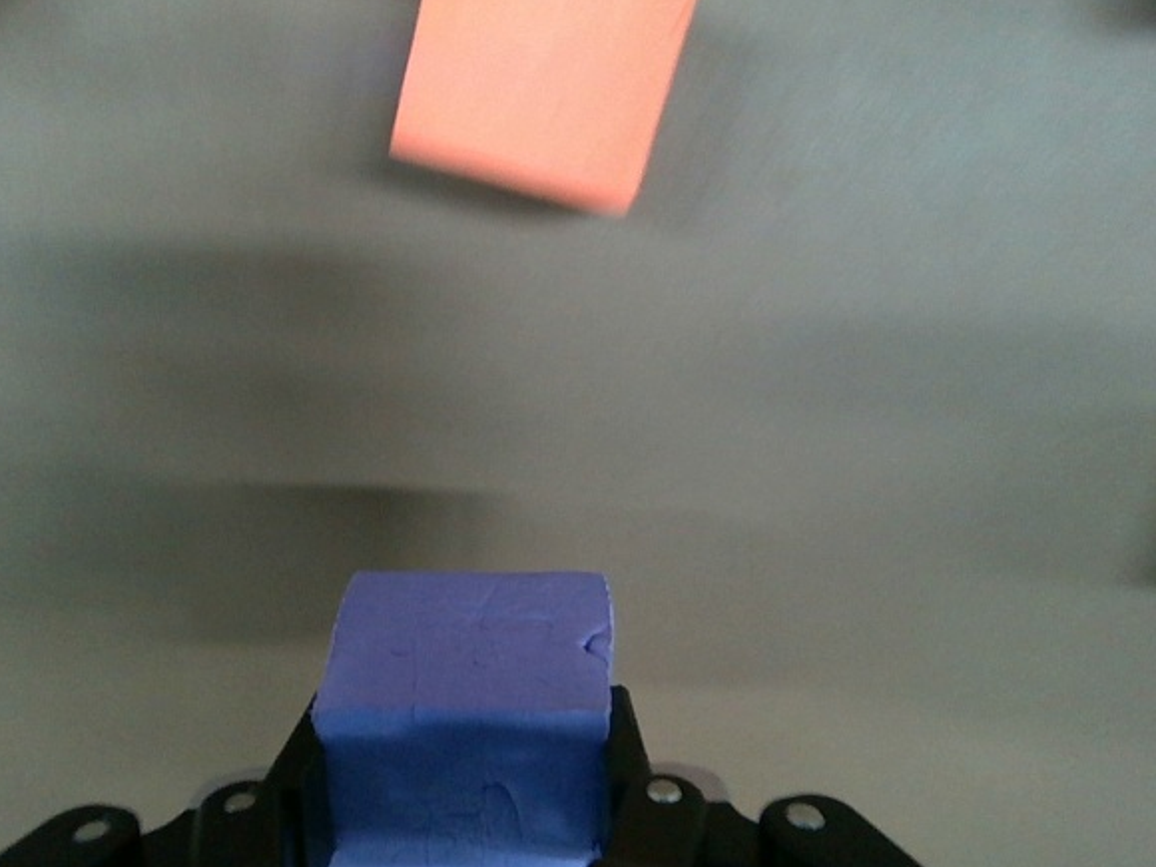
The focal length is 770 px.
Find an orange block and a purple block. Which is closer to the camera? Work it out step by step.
Orange block: pixel (551, 78), depth ≈ 17.9 cm
Purple block: pixel (463, 728), depth ≈ 13.6 cm
Comparison: 13.6 < 17.9
Closer: purple block
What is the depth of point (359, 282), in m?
0.26
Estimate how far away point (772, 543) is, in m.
0.28
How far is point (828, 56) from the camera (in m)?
0.23
